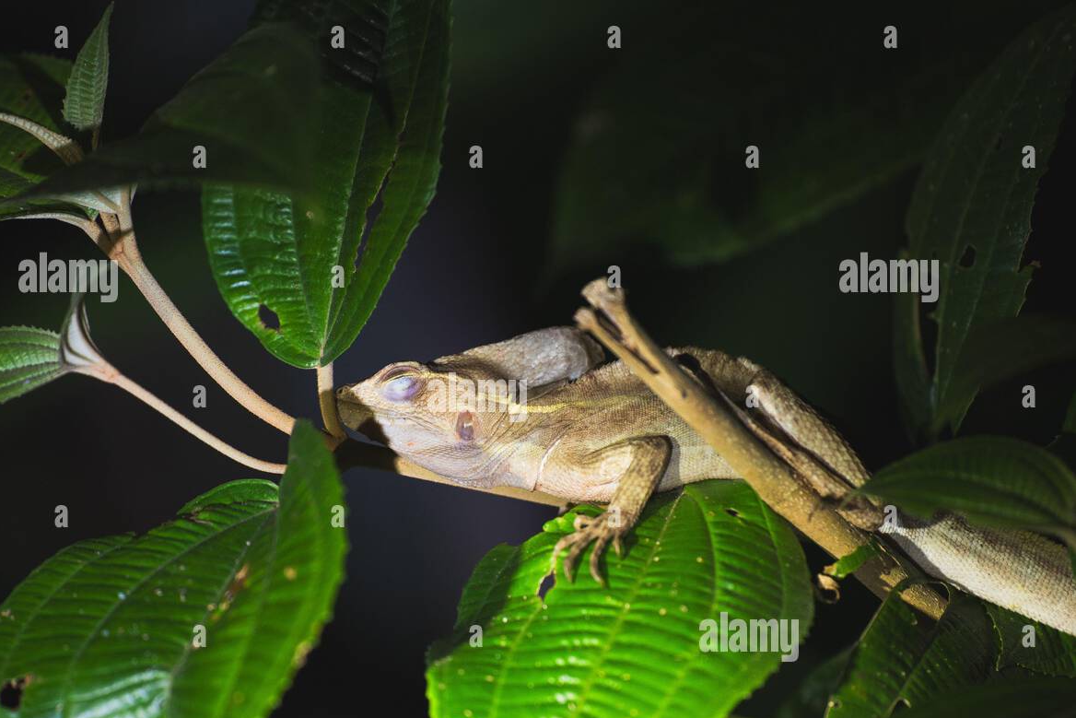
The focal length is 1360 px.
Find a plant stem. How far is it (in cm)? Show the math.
Position in the image: (179, 322)
Edges: (105, 220), (285, 431)
Size in the image = √((285 - 105)² + (431 - 220)²) = 277 px
Actual size ≈ 5.2 cm
Depth = focal length × actual size / size in the image = 1360 × 5.2 / 277 = 25.5 cm
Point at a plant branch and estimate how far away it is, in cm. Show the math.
Position in the image: (741, 446)
Edges: (583, 295), (939, 615)
Size in the image = √((939 - 583)² + (615 - 295)²) = 479 px
Actual size ≈ 8.2 cm
Depth = focal length × actual size / size in the image = 1360 × 8.2 / 479 = 23.3 cm
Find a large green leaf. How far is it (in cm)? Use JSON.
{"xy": [612, 650], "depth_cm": 22.3}
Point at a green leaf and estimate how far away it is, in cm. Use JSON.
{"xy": [148, 651], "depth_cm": 21.3}
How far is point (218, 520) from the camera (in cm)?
24.5
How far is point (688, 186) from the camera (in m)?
0.204
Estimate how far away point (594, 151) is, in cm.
19.1
